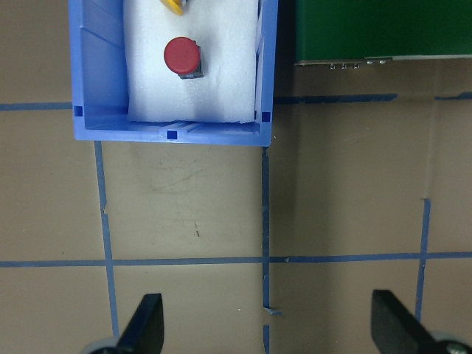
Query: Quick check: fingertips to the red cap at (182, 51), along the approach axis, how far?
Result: 21.8 cm
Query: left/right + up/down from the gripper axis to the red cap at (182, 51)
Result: Left by 7.2 cm, up by 16.7 cm
